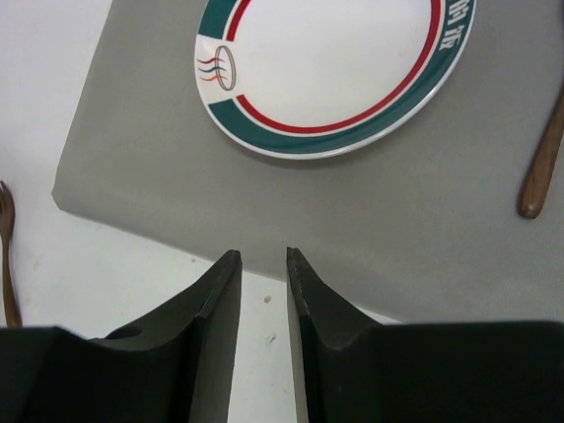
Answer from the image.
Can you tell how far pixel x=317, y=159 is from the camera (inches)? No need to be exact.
Depth: 11 inches.

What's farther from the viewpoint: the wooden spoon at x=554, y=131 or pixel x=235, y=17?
My answer is pixel x=235, y=17.

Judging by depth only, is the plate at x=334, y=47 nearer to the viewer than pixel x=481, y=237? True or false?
false

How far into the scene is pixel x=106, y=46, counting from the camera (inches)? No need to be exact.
Maybe 15 inches.

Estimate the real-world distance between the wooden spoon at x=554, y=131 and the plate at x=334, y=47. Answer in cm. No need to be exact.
roughly 15 centimetres

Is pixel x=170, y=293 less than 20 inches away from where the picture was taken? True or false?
true

